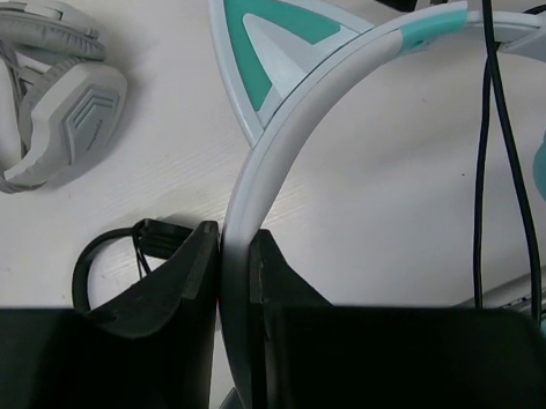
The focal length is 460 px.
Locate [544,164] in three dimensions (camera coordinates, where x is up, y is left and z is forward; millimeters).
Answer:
(15, -103, 175)

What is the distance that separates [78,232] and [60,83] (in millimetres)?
168

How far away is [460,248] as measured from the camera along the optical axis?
0.46 meters

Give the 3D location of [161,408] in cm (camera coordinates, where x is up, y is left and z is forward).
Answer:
(-2.8, 1.5, 6.2)

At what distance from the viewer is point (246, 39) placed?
0.14 m

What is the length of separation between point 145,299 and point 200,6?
468 millimetres

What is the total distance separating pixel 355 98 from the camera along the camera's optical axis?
46.6cm

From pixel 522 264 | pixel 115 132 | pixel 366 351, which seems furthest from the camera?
pixel 115 132

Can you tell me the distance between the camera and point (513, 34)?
0.482 feet

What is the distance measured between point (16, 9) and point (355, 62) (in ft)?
1.30

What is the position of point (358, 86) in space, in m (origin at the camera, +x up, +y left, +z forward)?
(0.122, -0.087, 0.466)

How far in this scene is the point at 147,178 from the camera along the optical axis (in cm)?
48.5

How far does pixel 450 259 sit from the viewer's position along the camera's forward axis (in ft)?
1.49

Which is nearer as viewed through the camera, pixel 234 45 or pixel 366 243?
pixel 234 45

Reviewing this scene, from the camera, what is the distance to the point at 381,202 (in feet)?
1.52

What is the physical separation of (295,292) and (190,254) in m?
0.03

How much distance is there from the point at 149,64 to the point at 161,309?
1.504ft

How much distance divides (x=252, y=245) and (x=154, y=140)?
1.282ft

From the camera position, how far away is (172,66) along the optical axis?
48.5cm

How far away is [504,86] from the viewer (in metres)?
0.45

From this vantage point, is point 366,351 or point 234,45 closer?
point 366,351

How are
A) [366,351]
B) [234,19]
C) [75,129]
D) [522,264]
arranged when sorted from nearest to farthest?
[366,351] → [234,19] → [75,129] → [522,264]
